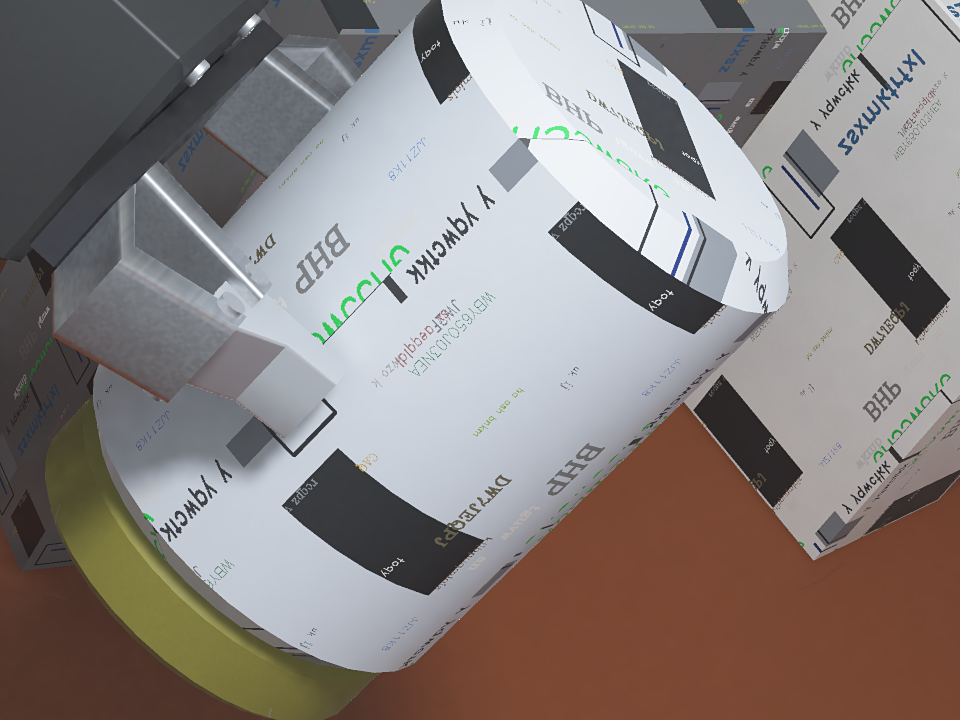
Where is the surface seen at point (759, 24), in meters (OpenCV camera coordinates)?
(0.064, -0.077, 0.704)

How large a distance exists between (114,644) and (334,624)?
0.25 meters

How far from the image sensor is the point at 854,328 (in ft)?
2.83

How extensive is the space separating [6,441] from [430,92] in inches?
11.70

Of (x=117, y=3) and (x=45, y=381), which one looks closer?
(x=117, y=3)

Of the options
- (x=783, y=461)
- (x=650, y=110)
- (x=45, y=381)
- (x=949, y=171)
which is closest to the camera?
(x=650, y=110)

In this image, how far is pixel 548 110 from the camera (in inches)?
18.97

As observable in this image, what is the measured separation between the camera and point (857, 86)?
84.0 centimetres

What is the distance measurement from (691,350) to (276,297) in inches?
2.70

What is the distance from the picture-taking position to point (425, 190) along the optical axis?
48.7 centimetres

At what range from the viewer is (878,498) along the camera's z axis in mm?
883

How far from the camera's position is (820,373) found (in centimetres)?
87.5

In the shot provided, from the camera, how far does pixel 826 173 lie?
2.806 feet

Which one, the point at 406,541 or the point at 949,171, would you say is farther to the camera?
the point at 949,171

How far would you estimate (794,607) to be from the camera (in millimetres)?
879

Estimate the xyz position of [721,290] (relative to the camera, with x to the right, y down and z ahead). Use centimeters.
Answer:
(3.9, -1.1, 49.1)
